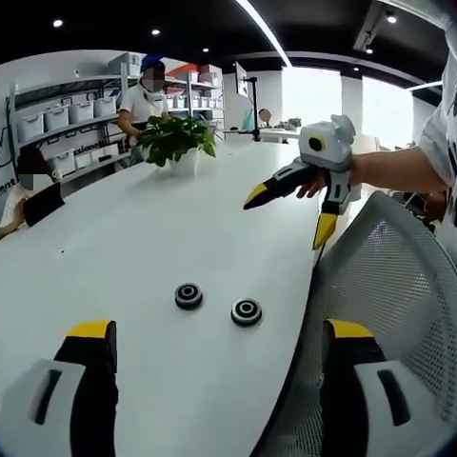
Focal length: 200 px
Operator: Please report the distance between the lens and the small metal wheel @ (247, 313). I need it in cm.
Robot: I'd estimate 26.3 cm.
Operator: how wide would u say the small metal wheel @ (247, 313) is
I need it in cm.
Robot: 4.2 cm
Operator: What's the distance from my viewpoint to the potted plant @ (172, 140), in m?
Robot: The camera is 0.777 m from the potted plant @ (172, 140).
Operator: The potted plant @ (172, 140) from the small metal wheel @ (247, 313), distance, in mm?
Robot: About 766 mm, straight-line.
